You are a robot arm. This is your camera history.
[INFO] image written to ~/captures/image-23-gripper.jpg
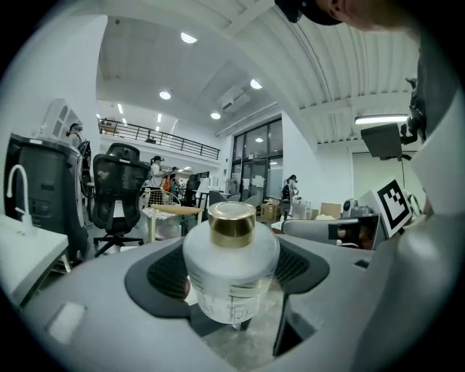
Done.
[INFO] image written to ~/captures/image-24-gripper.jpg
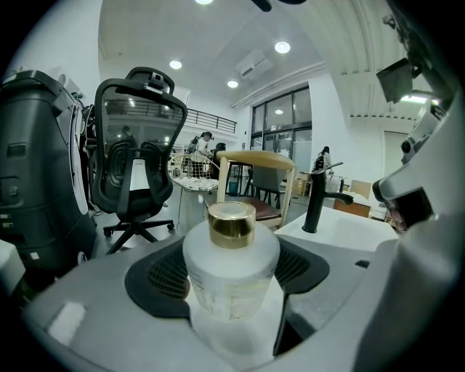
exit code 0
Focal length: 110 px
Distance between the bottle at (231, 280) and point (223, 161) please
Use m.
0.36 meters
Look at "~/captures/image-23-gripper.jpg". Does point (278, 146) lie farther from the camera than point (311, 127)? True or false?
true
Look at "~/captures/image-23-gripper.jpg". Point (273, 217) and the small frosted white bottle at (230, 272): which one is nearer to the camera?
the small frosted white bottle at (230, 272)
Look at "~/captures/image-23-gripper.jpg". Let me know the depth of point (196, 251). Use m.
0.06 meters
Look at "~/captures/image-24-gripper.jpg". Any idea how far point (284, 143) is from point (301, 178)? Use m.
1.96 meters
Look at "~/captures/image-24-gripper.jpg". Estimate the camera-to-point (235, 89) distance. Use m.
5.02 meters
